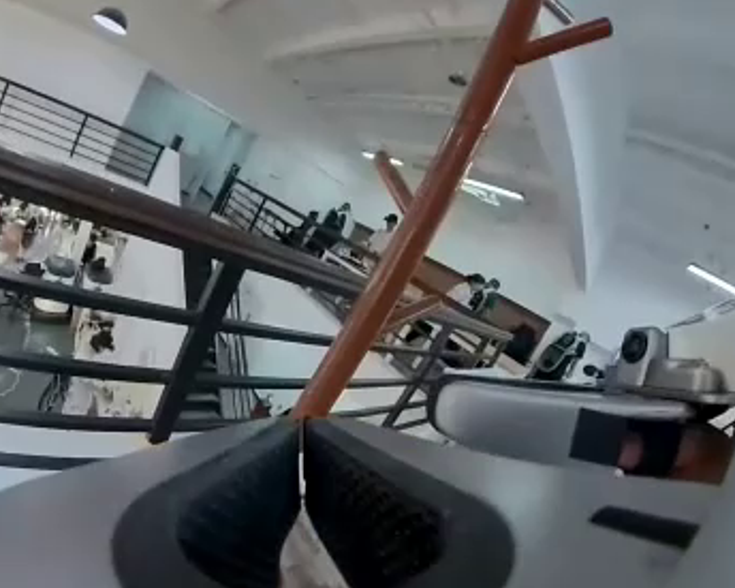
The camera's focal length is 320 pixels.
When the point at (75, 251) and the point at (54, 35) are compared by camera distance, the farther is the point at (75, 251).
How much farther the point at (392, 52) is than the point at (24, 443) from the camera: 3.43 meters.
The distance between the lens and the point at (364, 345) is 0.29 meters.
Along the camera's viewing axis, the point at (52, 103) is 3.07 meters out.
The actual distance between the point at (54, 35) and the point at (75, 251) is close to 3.80 meters.
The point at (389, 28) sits 3.47 meters from the camera.
